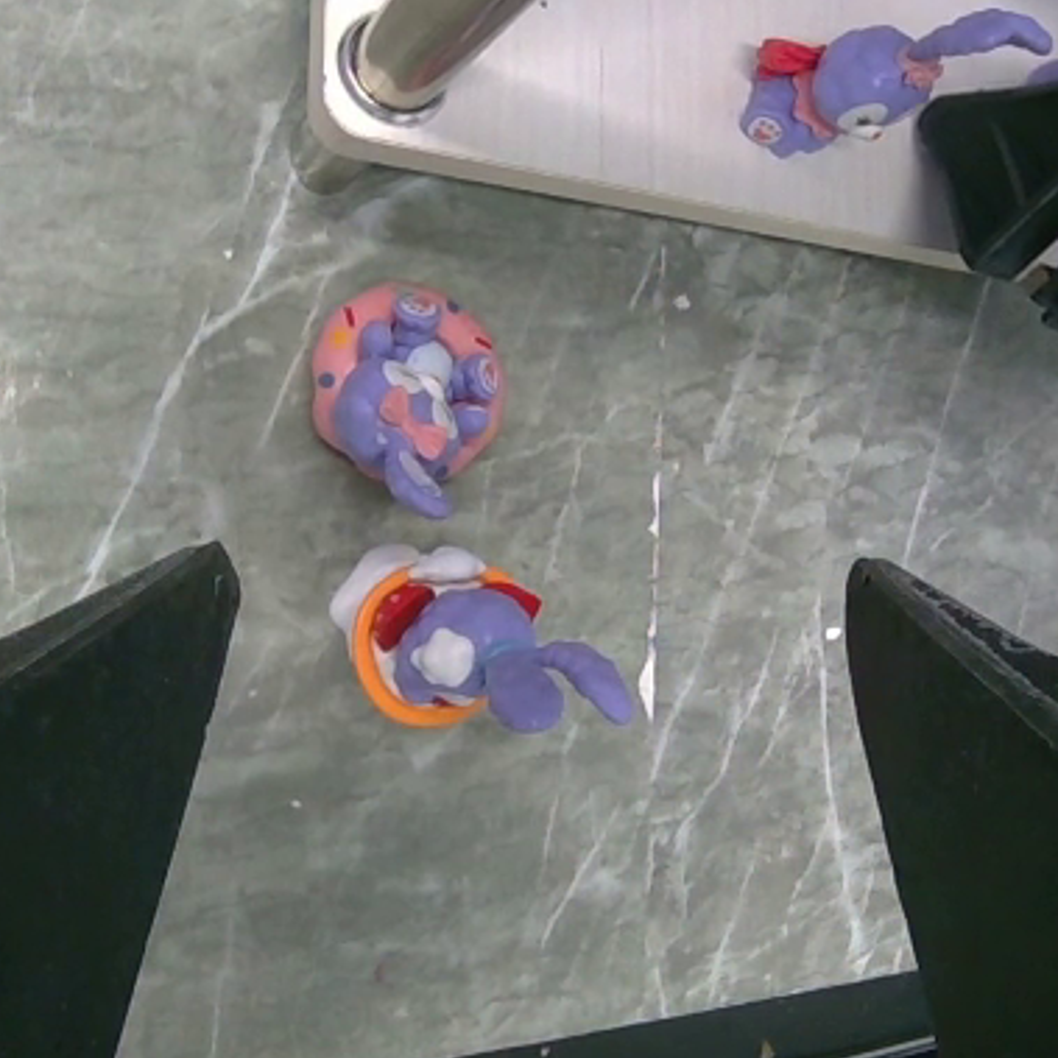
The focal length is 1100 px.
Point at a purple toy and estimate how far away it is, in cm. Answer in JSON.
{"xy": [850, 87], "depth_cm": 31.4}
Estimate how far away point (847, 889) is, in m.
0.42
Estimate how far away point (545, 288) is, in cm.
38.1
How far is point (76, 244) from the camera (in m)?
0.31
